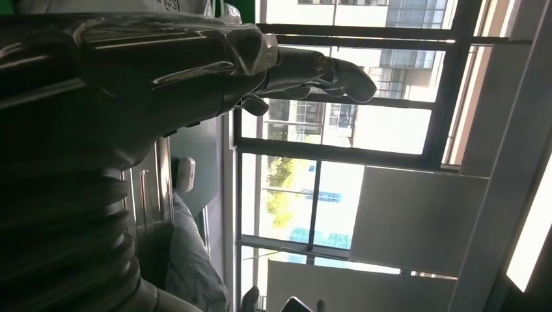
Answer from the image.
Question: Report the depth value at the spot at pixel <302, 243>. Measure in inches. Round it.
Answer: 133

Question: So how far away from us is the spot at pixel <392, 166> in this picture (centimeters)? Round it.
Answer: 272

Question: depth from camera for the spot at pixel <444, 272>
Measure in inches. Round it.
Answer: 108

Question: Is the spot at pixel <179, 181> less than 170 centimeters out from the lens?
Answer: yes

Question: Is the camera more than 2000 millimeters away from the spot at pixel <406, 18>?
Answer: yes

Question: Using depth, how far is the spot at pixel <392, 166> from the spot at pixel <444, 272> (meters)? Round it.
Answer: 1.17

